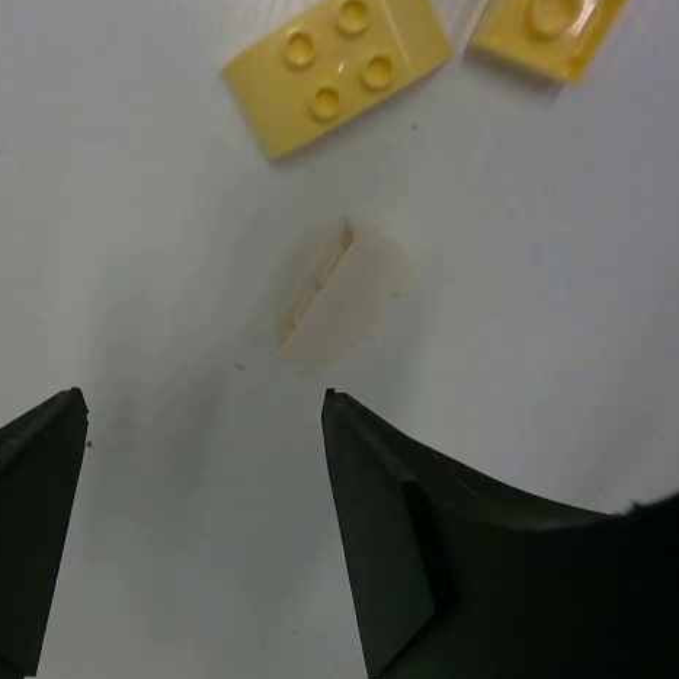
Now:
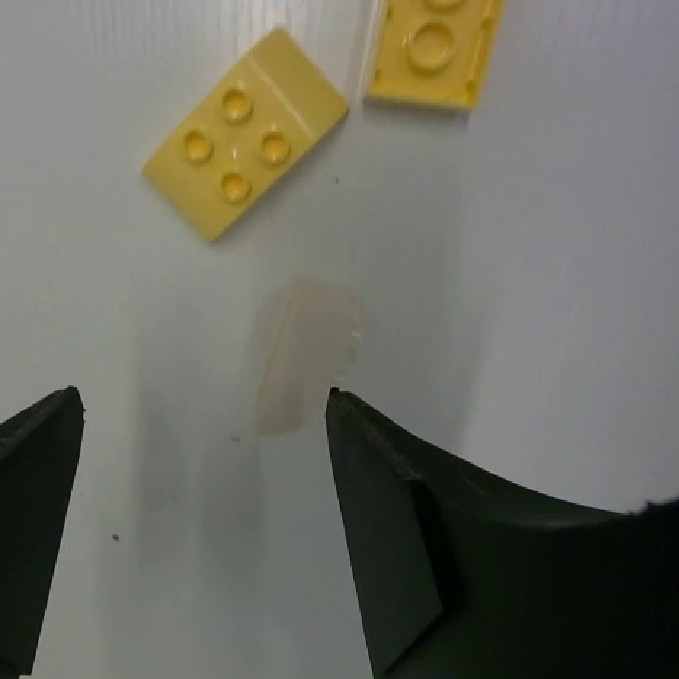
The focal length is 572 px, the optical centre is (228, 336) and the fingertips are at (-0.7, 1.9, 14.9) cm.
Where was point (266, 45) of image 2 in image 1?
out of view
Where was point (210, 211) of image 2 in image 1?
[290, 124]
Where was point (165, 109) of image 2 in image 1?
[265, 5]
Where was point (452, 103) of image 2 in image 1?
[554, 74]
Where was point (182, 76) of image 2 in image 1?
out of view
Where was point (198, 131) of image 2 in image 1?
[306, 34]
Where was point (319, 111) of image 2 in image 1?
[424, 48]
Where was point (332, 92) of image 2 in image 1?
[439, 32]
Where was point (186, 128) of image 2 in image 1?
[295, 28]
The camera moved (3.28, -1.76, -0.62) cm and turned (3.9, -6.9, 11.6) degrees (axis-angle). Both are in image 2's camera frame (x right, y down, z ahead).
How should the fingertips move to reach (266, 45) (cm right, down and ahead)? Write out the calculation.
In image 1: out of view, so can't triangulate
Depth: about 16.3 cm
Right of the camera = (x - centre x) * depth / focal length = (266 - 228) * 16.3 / 572 = 1.1 cm
Down from the camera = (y - centre y) * depth / focal length = (45 - 336) * 16.3 / 572 = -8.3 cm
From the fingertips = (right, down, depth) - fingertips = (1.1, -8.3, 16.3) - (-0.7, 1.9, 14.9) = (1.8, -10.2, 1.4) cm
If I closed now, would that point be between the fingertips? no
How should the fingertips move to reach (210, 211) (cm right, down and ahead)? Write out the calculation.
In image 1: (290, 124)
Lens distortion: small
With the camera's turn undone = (290, 124) rotated by (-3.9, 6.9, -11.6) degrees = (318, 149)
Parallax in x = 318 - 210 = 108 px
Pixels from centre = 318 - 228 = 90 px
Depth = (focal length * move right - pixels from centre * move ahead) / parallax = (572 * 3.28 - 90 * (-0.62)) / 108 = (1876.16 - (-55.8)) / 108 = 1931.96 / 108 = 17.9 cm
Right of the camera = (x - centre x) * depth / focal length = (210 - 228) * 17.9 / 572 = -0.6 cm
Down from the camera = (y - centre y) * depth / focal length = (211 - 336) * 17.9 / 572 = -3.9 cm
From the fingertips = (right, down, depth) - fingertips = (-0.6, -3.9, 17.9) - (-0.7, 1.9, 14.9) = (0.1, -5.8, 3.0) cm
If I closed now, would that point be between the fingertips? no
